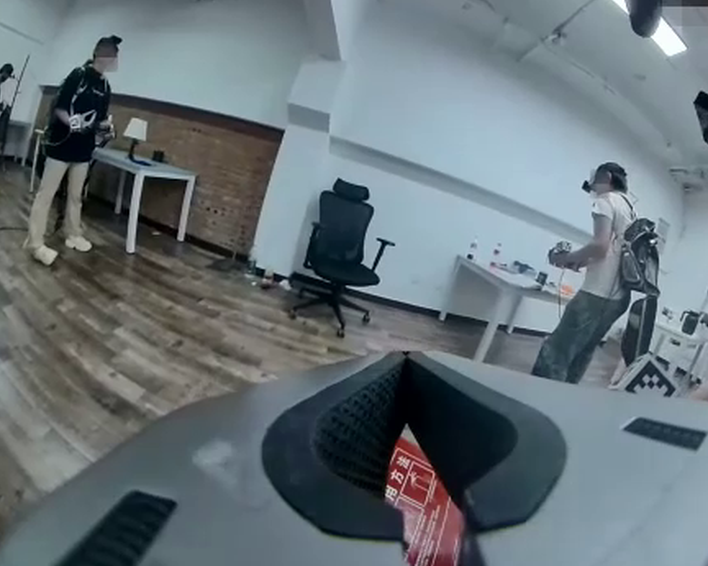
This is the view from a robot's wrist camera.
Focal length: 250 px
(1) Has the spot at pixel 471,310 got more than 1.3 m of space between it and the camera? True or false?
Solution: True
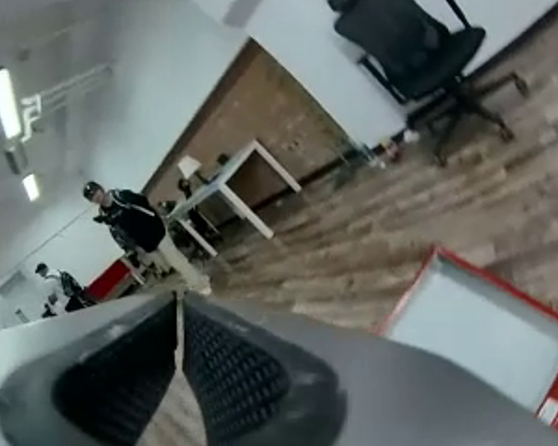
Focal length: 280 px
(2) Has the spot at pixel 77,288 got more than 10 m of space between it and the camera? True or false?
Solution: False
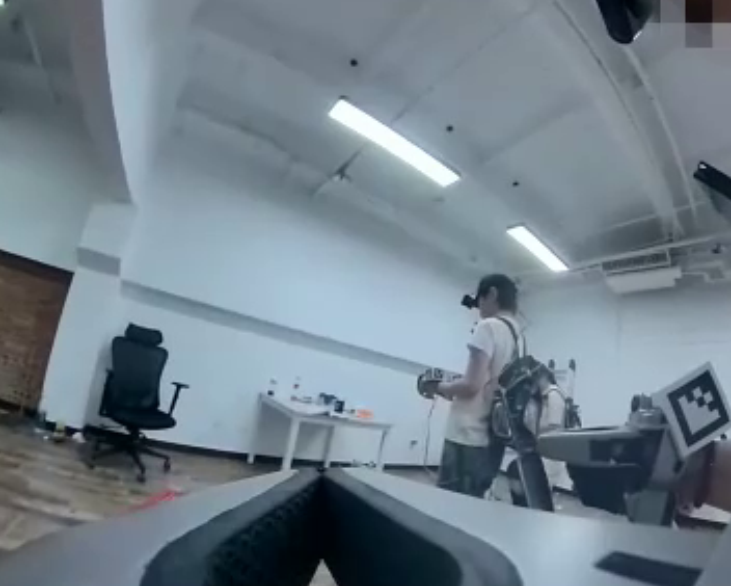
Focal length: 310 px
(3) Has the spot at pixel 430,146 got more than 7.7 m of space between it and the camera? True or false?
Solution: False
